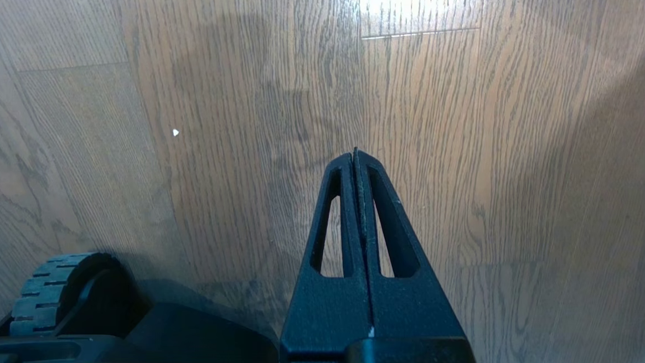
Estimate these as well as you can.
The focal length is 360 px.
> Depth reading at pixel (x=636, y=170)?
440 millimetres
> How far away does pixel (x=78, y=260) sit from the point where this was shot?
418 millimetres
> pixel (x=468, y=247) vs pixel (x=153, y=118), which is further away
pixel (x=468, y=247)
